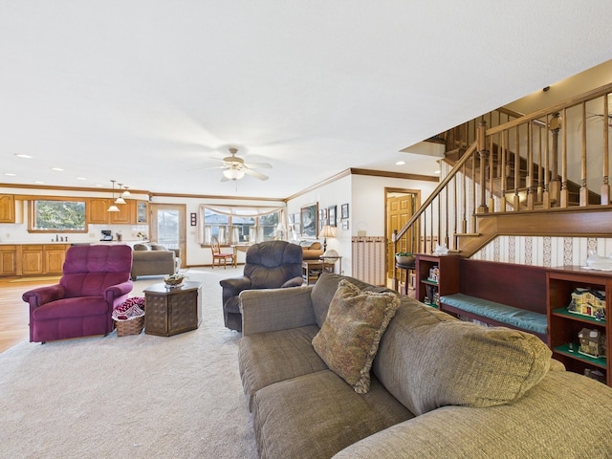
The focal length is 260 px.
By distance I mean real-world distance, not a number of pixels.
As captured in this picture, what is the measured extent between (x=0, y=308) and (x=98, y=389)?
11.9ft

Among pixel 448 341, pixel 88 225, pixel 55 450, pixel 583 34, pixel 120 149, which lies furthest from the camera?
pixel 88 225

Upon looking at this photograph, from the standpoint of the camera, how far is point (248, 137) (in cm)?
341

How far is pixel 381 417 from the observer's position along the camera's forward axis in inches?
39.8

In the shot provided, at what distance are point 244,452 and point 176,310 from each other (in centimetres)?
192

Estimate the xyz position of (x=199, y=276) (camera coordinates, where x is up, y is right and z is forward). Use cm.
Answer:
(-121, -272, 671)

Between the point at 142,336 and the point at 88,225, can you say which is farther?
the point at 88,225

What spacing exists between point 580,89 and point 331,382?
17.5 ft

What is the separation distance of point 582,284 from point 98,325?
436 centimetres

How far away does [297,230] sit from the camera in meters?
8.09

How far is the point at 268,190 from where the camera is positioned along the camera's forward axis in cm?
767

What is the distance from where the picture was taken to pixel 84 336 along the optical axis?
9.15 feet

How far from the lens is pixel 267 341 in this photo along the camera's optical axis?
66.9 inches

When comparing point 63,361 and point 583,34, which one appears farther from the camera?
point 63,361

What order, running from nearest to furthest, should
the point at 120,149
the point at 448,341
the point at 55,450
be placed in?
the point at 448,341 → the point at 55,450 → the point at 120,149

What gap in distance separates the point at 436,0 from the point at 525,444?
75.8 inches

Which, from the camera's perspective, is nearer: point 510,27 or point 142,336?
point 510,27

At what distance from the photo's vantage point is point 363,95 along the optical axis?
238cm

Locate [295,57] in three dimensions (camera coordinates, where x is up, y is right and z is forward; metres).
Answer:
(1.23, -0.08, 1.88)

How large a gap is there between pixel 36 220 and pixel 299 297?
341 inches

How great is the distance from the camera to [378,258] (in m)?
5.32

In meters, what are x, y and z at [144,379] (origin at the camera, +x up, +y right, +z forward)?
(-1.18, -1.27, 2.07)

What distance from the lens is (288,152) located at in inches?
163
